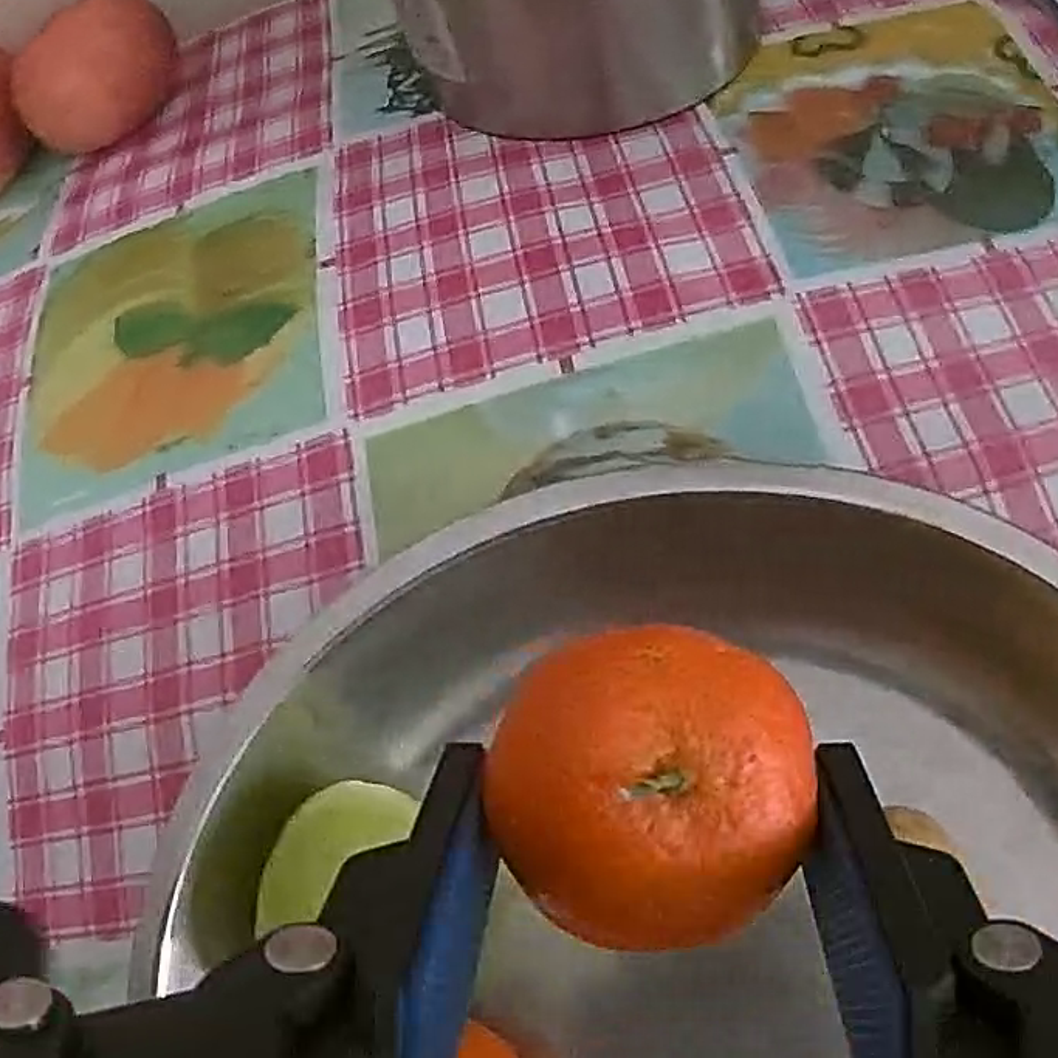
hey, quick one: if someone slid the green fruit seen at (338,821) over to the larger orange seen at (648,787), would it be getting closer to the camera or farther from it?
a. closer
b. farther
a. closer

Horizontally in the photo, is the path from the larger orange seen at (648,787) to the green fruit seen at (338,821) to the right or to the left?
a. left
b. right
a. left

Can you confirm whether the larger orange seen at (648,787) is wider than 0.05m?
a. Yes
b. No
b. No

